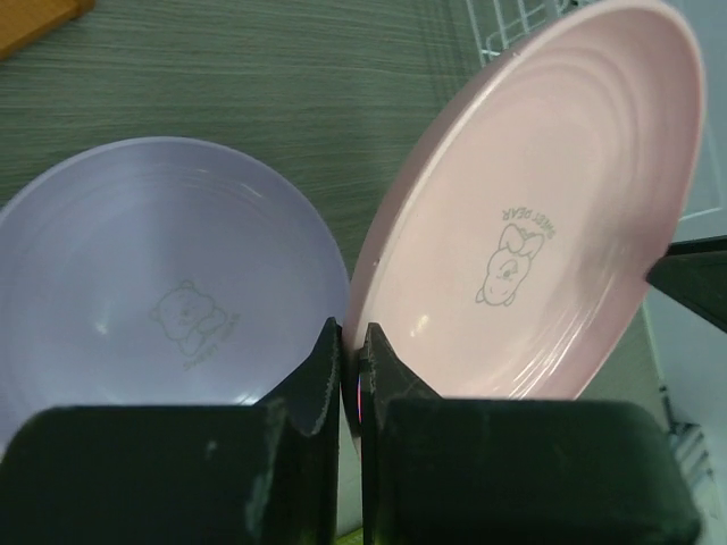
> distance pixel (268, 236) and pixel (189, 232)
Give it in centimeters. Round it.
5
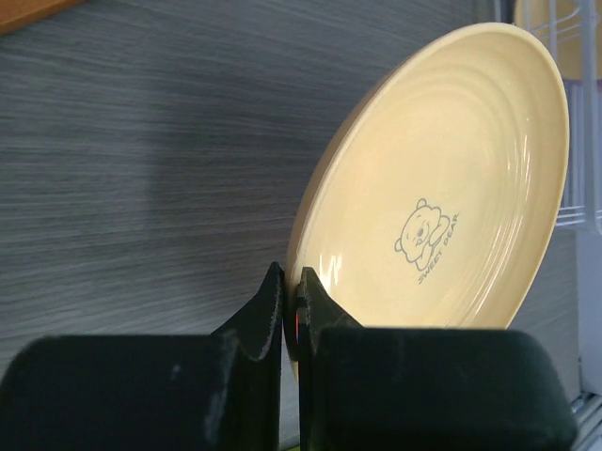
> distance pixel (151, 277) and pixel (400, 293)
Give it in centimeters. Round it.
15
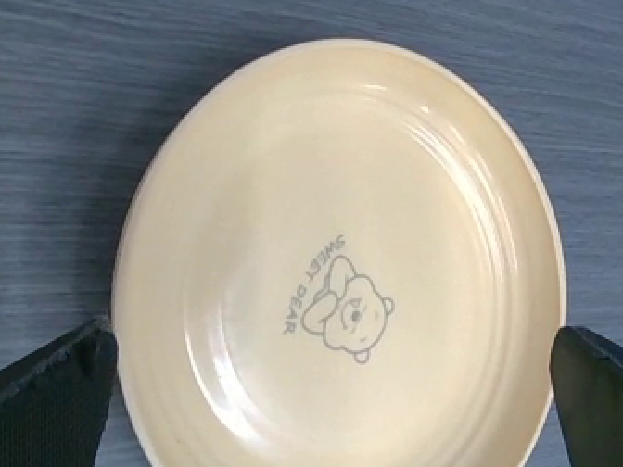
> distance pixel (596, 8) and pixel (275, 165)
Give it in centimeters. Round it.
21
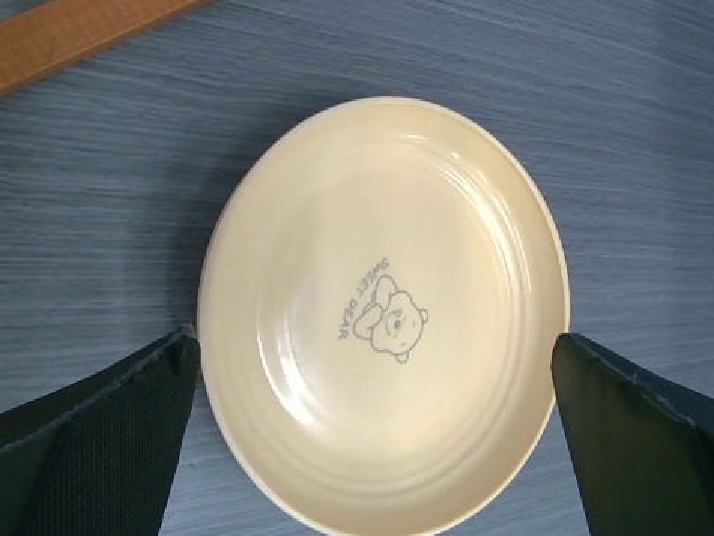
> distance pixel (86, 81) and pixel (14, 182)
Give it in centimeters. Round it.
5
